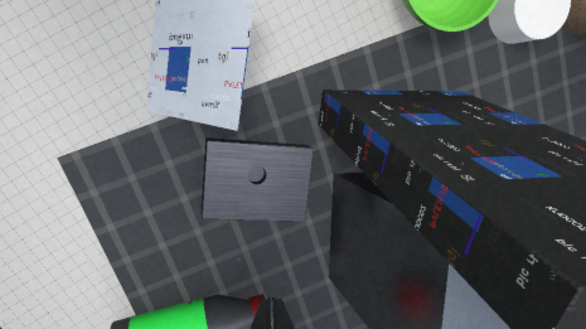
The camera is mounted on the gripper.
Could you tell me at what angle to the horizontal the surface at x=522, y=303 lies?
about 90 degrees
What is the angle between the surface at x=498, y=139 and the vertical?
about 16 degrees
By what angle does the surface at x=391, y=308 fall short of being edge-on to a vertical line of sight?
about 0 degrees
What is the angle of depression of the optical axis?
about 71 degrees
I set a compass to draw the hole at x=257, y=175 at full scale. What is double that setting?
about 15 mm
